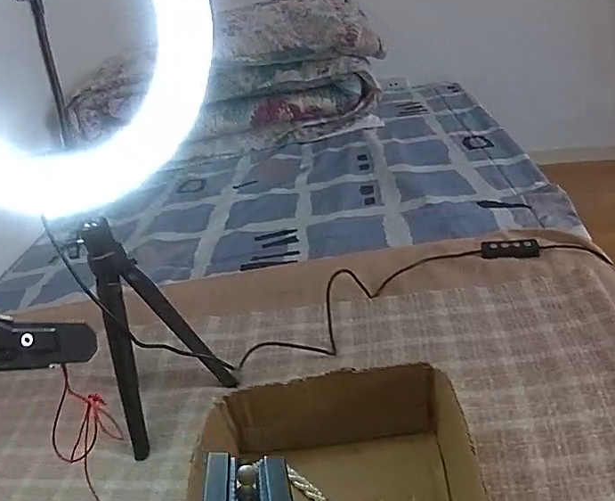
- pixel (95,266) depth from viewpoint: 42.0 cm
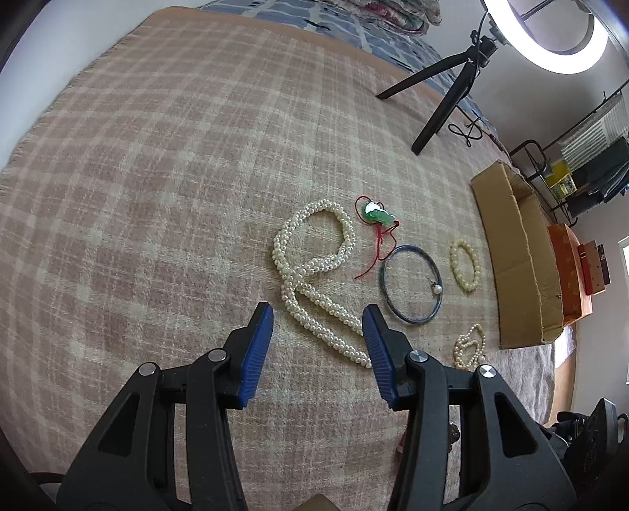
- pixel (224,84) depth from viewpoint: 20.2 cm
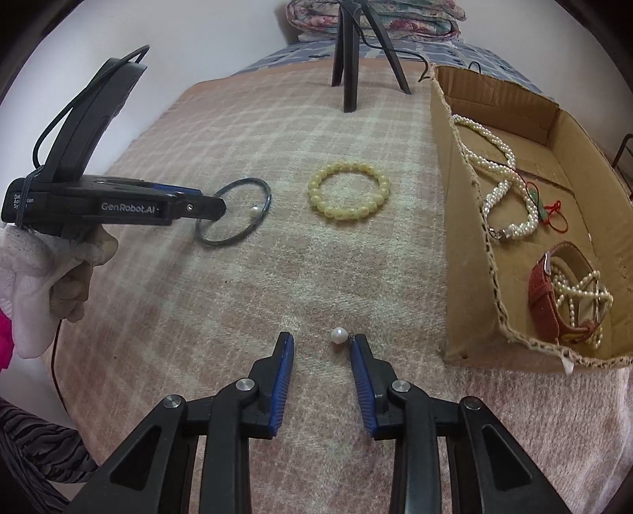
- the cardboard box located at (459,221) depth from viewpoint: 10.1 cm
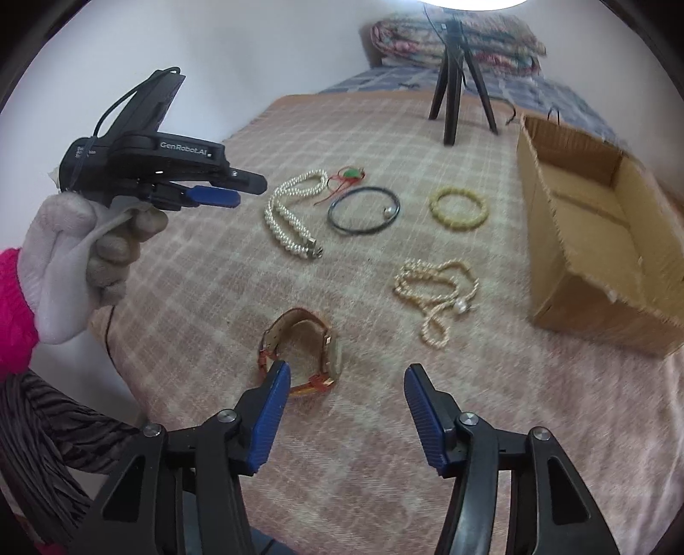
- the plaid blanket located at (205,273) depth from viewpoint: 25.2 cm
